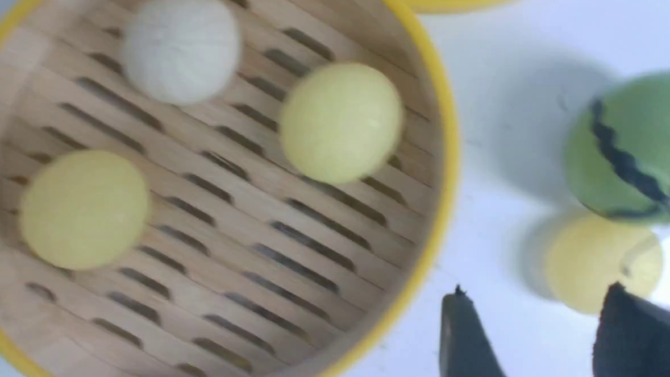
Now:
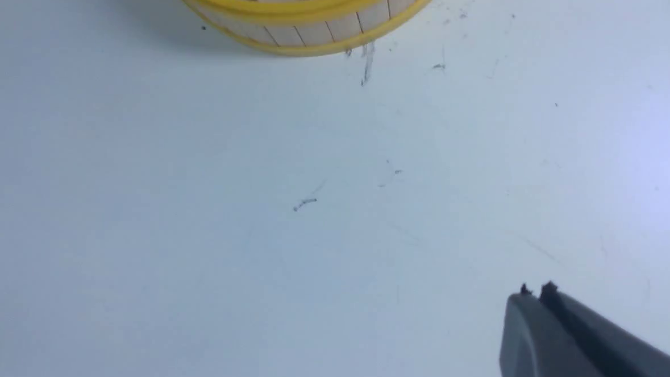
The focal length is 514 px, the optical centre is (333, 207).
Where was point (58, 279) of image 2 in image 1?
out of view
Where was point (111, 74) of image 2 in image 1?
out of view
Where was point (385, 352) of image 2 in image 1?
out of view
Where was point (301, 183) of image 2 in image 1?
out of view
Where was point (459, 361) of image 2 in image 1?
out of view
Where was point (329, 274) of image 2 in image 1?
out of view
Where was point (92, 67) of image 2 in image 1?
out of view
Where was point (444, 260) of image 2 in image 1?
out of view
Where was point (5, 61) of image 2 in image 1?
out of view
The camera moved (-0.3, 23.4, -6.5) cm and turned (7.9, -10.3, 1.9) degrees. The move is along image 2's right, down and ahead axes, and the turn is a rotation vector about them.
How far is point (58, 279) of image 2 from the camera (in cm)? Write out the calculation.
Match in image 1: out of view, so can't triangulate
Depth ≈ 36.9 cm
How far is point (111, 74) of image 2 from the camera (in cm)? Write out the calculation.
Match in image 1: out of view, so can't triangulate
Depth ≈ 36.9 cm
